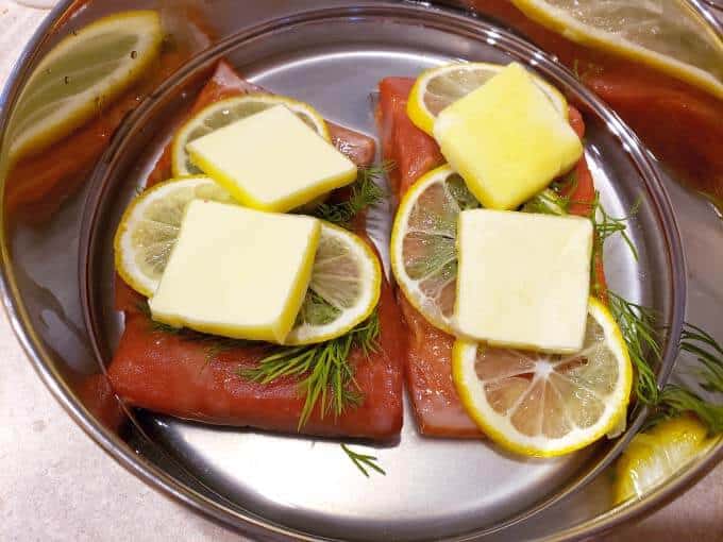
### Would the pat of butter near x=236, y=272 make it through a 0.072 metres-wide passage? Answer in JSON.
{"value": true}

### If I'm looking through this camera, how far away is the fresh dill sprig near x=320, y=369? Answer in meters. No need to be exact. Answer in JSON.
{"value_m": 0.26}

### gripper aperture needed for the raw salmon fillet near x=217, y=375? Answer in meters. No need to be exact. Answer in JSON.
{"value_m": 0.09}

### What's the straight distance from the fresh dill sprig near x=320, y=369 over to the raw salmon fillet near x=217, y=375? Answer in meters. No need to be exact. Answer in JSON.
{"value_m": 0.03}

